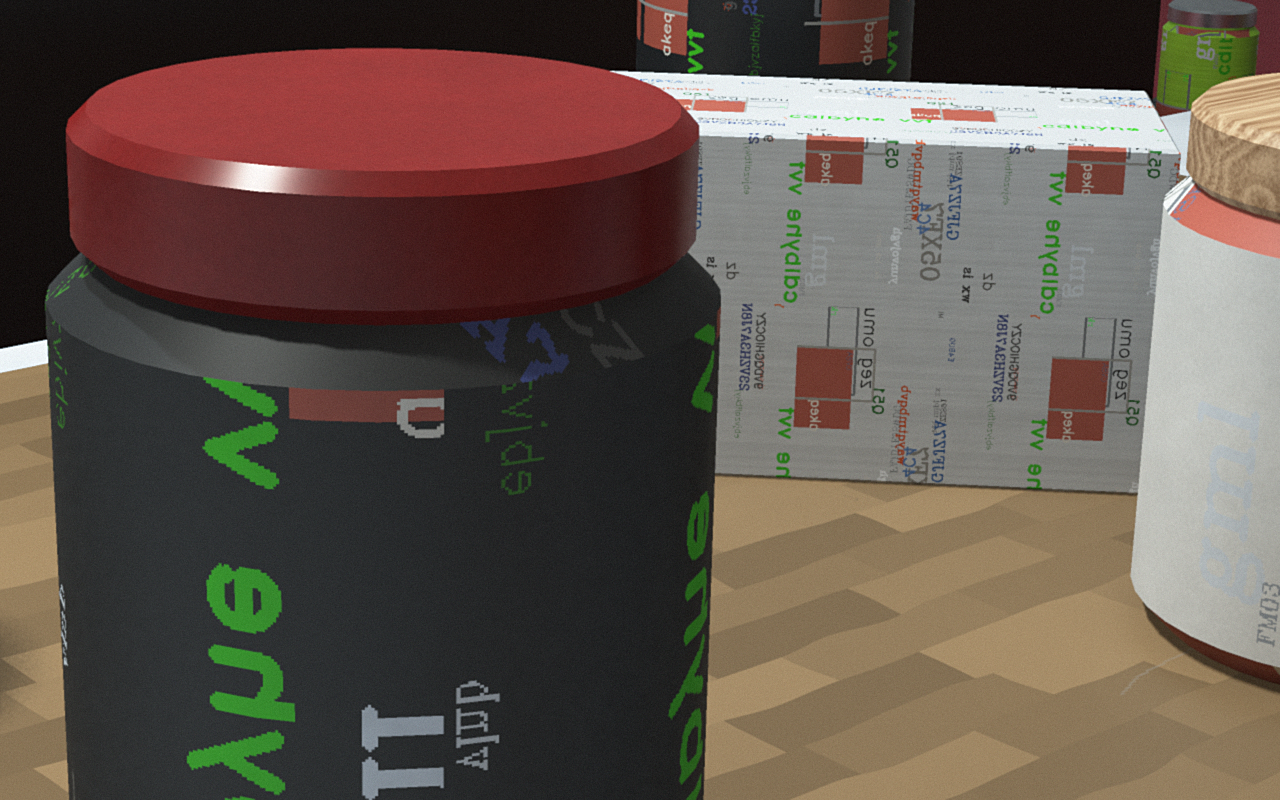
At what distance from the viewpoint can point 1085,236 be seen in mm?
555

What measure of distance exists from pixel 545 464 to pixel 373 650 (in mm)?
25

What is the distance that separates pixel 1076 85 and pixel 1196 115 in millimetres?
953

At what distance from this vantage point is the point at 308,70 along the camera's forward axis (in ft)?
0.95

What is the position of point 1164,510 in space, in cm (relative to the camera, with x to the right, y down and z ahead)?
(9.7, 2.0, 48.7)

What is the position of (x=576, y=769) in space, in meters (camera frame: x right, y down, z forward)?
(-0.006, 0.038, 0.267)

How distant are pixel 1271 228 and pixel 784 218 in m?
0.13

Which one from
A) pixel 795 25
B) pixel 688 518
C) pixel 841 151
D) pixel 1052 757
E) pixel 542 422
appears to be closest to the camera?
pixel 542 422

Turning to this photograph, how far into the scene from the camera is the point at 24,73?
38.69 inches

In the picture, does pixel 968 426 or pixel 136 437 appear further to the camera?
pixel 968 426

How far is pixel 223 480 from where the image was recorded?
0.827ft

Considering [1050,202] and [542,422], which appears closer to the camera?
[542,422]

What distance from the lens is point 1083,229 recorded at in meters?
0.55

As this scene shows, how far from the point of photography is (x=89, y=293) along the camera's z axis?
10.42 inches

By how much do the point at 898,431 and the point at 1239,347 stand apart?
12.1cm

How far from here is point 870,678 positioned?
47.6 centimetres

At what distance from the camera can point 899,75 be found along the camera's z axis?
2.259 feet

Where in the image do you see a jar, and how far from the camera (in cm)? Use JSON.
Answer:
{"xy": [384, 433], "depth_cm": 24.8}
